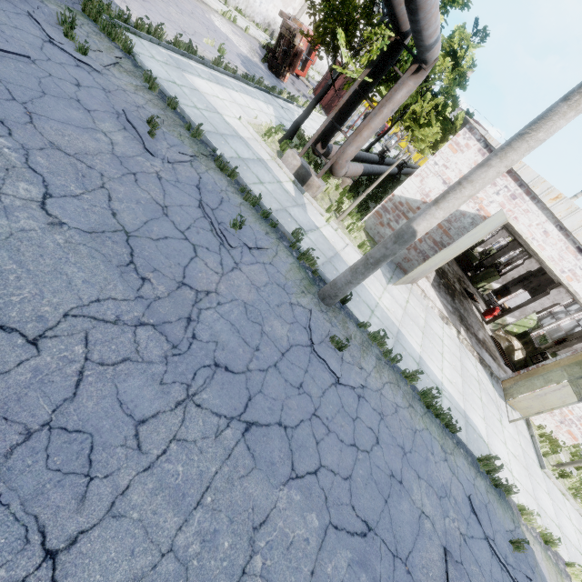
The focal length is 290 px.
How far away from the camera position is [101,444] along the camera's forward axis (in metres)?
2.85

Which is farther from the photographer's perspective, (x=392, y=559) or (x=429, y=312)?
(x=429, y=312)

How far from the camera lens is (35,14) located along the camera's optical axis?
6.09 meters

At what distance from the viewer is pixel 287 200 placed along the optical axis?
9.10 meters

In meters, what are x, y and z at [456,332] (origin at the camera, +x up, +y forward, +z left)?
(-1.76, 12.35, -7.01)

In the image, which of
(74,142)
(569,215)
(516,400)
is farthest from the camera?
(516,400)

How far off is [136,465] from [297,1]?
129 ft

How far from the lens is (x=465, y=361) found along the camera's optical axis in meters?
11.2

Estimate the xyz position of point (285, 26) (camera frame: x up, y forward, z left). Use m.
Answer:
(16.26, 17.91, 0.36)

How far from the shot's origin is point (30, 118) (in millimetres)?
4543

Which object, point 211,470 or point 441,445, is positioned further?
point 441,445

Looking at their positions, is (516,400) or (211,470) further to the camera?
(516,400)

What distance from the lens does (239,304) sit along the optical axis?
5.16 metres

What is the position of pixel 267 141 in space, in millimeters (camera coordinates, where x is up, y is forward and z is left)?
(5691, 11070, 882)

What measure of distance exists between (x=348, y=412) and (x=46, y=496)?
4.31 m

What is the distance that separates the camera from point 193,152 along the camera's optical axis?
7.09 metres

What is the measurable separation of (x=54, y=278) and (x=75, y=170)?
2.13m

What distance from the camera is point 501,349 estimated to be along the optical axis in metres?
15.3

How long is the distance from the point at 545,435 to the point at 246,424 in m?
13.7

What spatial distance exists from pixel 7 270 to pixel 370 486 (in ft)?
18.8

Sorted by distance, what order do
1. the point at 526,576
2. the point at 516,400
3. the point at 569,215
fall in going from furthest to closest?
the point at 516,400 > the point at 569,215 > the point at 526,576

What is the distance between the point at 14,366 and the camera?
2.77 meters

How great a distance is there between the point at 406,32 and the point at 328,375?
9243 millimetres
